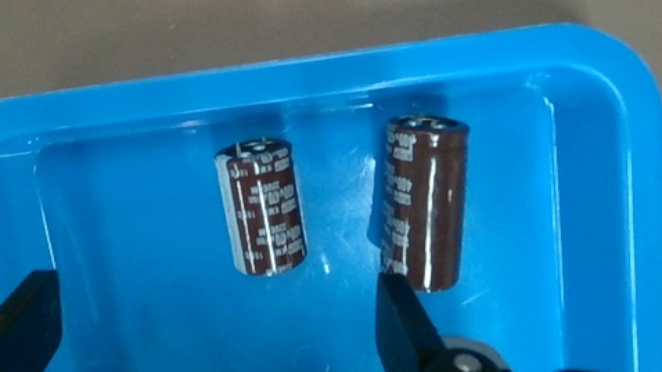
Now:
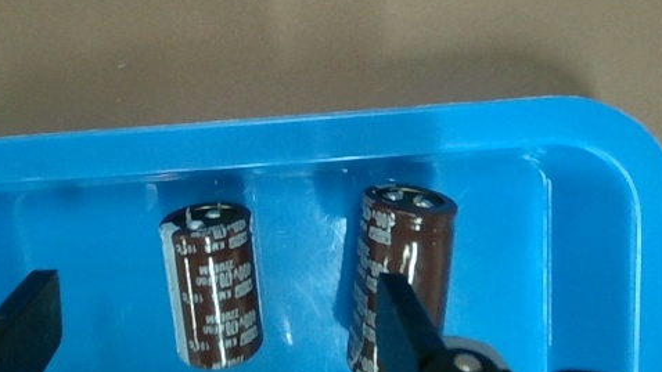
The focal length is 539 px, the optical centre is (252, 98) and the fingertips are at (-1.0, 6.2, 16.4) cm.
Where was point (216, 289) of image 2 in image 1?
[265, 206]
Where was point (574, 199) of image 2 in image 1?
[572, 117]
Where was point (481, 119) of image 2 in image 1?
[484, 47]
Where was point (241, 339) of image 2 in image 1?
[289, 249]
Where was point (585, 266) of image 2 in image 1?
[585, 175]
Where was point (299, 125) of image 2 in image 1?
[327, 62]
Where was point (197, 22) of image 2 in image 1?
out of view
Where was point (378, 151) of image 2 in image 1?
[397, 81]
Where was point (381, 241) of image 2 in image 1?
[404, 158]
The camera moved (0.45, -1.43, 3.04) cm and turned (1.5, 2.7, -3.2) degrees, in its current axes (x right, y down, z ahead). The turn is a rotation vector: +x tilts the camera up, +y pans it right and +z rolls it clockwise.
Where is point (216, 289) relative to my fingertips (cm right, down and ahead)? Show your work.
In image 1: (265, 206)
Lens distortion: small
Corrected for the turn = (265, 206) rotated by (-1.5, -2.7, 3.2) degrees = (233, 221)
Parallax in y = 221 - 289 = -68 px
Pixels from centre = 221 - 98 = 123 px
Depth = (focal length × move down - pixels from centre × move ahead) / parallax = (539 × (-1.43) - 123 × 3.04) / (-68) = (-770.77 - 373.92) / (-68) = -1144.69 / (-68) = 16.8 cm
Right of the camera = (x - centre x) × depth / focal length = (216 - 252) × 16.8 / 539 = -1.1 cm
Down from the camera = (y - centre y) × depth / focal length = (289 - 98) × 16.8 / 539 = 6.0 cm
From the fingertips = (right, down, depth) - fingertips = (-1.1, 6.0, 16.8) - (-1.0, 6.2, 16.4) = (-0.1, -0.2, 0.4) cm
Would the fingertips close on that exact spot? yes
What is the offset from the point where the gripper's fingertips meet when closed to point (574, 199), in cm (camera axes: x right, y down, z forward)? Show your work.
In image 1: (572, 117)
Lens distortion: small
Corrected for the turn = (572, 117) rotated by (-1.5, -2.7, 3.2) degrees = (537, 147)
Parallax in y = 147 - 199 = -52 px
Pixels from centre = 147 - 98 = 49 px
Depth = (focal length × move down - pixels from centre × move ahead) / parallax = (539 × (-1.43) - 49 × 3.04) / (-52) = (-770.77 - 148.96) / (-52) = -919.73 / (-52) = 17.7 cm
Right of the camera ≈ 10.7 cm
Down from the camera ≈ 3.4 cm
From the fingertips = (right, down, depth) - fingertips = (10.7, 3.4, 17.7) - (-1.0, 6.2, 16.4) = (11.7, -2.8, 1.3) cm
Would the fingertips close on that exact spot? no
